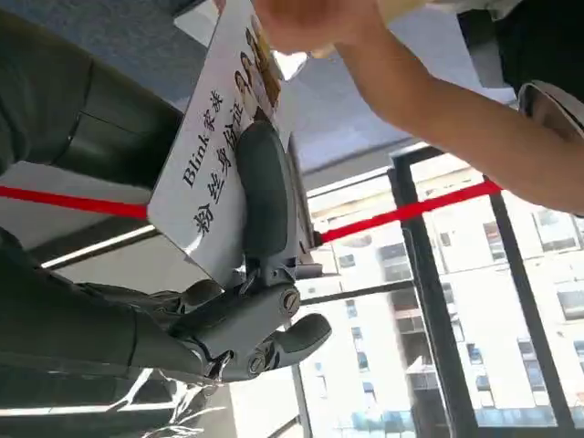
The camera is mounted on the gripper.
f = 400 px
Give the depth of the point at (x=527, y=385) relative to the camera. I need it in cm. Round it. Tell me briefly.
Roughly 308 centimetres.

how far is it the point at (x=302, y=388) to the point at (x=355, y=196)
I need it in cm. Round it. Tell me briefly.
Looks like 200 centimetres.

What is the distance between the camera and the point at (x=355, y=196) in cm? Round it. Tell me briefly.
Somewhere near 405 centimetres.

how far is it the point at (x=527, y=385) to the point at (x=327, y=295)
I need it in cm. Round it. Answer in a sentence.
They're about 176 centimetres apart.

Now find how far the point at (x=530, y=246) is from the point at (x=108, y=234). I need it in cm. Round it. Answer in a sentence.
I get 375 centimetres.

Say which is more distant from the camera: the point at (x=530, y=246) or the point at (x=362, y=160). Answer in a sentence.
The farther one is the point at (x=362, y=160).

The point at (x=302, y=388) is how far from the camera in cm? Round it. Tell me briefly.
Roughly 396 centimetres.

